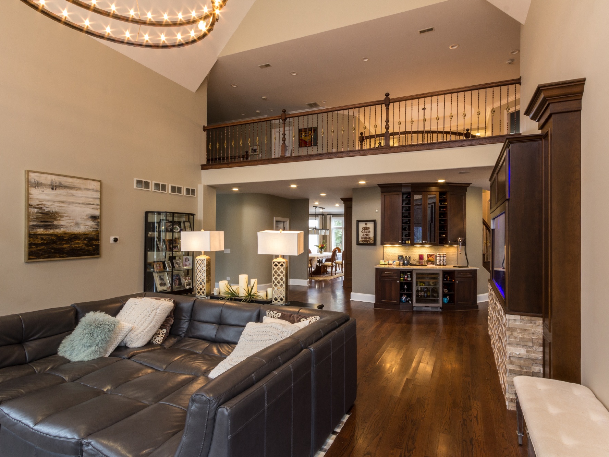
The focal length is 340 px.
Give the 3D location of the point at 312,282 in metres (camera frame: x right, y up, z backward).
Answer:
(0.24, -1.71, -10.87)

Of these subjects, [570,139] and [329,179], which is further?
[329,179]

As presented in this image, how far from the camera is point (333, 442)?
2.44 m

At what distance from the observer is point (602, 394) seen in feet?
6.28

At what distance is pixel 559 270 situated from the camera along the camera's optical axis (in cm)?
236

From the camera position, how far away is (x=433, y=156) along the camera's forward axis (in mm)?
5212

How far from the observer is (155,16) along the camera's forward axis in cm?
249

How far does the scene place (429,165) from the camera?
5236 millimetres

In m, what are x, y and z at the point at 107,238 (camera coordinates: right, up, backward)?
(-2.88, -0.15, -5.01)

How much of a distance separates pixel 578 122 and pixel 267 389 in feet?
8.54

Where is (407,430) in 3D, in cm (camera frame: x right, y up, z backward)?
(79, -154, -261)

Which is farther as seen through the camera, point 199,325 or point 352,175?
point 352,175

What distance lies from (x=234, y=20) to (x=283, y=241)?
4953mm

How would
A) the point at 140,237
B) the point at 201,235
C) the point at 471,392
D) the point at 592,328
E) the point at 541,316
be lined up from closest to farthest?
1. the point at 592,328
2. the point at 541,316
3. the point at 471,392
4. the point at 201,235
5. the point at 140,237

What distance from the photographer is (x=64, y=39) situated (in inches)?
177

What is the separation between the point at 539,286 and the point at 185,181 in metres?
5.72

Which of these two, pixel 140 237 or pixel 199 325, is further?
pixel 140 237

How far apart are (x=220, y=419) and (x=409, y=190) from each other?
664 centimetres

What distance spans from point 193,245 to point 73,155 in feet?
7.41

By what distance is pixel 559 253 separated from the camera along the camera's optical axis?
235 cm

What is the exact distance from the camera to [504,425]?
2.67 metres

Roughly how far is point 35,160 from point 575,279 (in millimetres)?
5576

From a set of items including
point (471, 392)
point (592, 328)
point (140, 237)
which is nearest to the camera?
point (592, 328)
